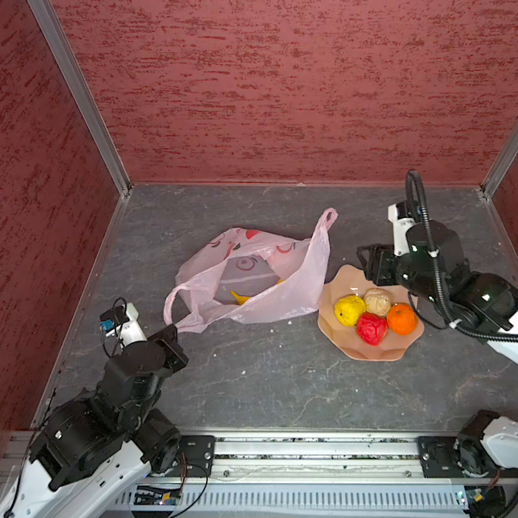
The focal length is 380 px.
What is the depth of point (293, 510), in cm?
70.7
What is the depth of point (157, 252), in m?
1.075
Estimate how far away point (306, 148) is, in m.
1.154
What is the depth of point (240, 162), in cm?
119.7
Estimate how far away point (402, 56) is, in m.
0.931
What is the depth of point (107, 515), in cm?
60.2
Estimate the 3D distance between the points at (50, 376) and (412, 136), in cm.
113.1
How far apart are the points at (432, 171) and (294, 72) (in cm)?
56.3
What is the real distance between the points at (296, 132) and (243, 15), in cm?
34.4
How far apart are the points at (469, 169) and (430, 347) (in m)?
0.621
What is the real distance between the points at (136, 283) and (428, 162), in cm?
92.7
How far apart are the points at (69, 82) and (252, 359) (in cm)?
82.4
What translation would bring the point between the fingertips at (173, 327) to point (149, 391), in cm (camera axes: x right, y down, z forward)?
2.8, 3.3, -19.9
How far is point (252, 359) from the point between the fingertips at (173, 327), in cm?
24.5
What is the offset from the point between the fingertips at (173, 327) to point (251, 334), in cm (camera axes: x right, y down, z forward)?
12.7, 7.3, 19.9
